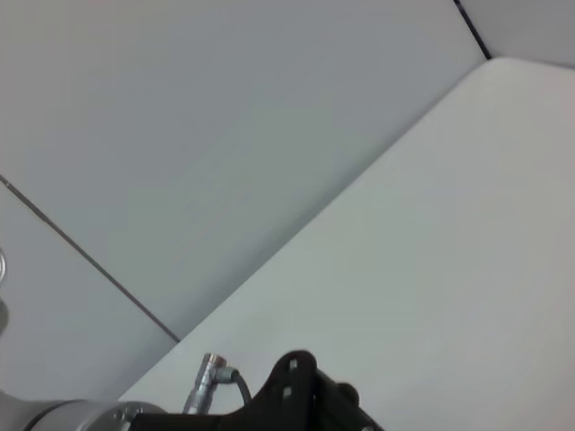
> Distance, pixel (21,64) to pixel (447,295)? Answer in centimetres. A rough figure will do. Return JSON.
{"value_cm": 38}
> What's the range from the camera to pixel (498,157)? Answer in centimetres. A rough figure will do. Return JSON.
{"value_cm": 64}
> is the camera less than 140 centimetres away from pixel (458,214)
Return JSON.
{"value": true}
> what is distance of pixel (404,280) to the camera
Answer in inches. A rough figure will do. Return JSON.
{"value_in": 24}
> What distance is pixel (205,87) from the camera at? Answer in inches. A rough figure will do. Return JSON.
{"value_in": 27}
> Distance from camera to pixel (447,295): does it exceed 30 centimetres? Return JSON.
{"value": true}
